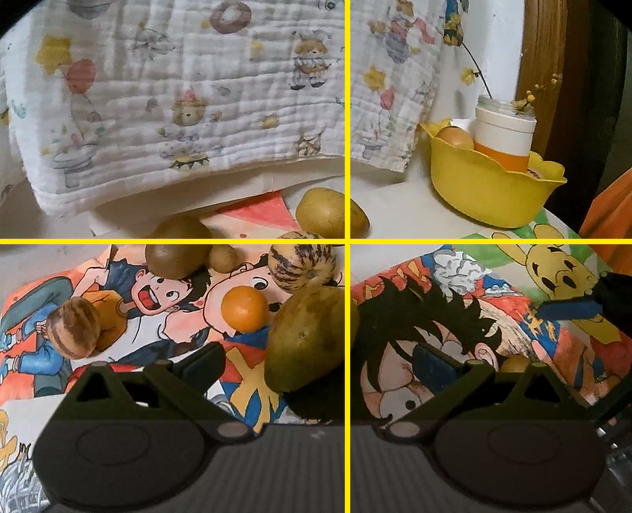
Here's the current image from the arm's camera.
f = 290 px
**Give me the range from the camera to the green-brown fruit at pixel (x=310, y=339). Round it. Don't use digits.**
Sixteen centimetres.

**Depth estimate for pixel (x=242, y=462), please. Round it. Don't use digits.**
Five centimetres.

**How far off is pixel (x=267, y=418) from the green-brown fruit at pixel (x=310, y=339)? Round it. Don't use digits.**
Six centimetres.

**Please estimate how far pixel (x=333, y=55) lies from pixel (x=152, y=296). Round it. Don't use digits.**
Twenty-nine centimetres.

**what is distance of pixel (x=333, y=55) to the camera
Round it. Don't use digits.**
Twenty-three centimetres.

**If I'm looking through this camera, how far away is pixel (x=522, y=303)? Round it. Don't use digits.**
Twenty-three centimetres.

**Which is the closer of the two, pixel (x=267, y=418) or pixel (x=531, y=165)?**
Pixel (x=267, y=418).

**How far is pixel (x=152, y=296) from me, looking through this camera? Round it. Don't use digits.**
Twenty-three centimetres.

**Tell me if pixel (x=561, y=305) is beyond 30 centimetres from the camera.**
No.

